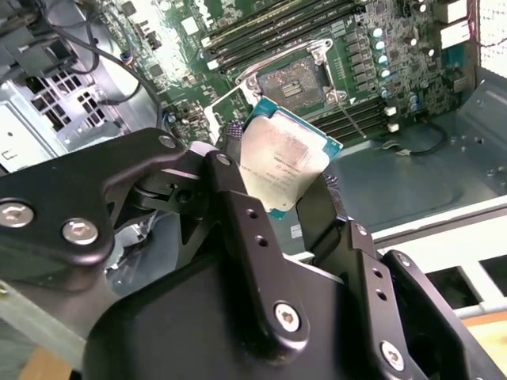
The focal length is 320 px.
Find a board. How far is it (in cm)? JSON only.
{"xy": [196, 47], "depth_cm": 30.8}
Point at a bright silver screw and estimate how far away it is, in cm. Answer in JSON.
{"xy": [17, 215], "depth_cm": 5.8}
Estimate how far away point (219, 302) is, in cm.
6.7
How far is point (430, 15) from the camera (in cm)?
28.6
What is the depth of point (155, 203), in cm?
10.2
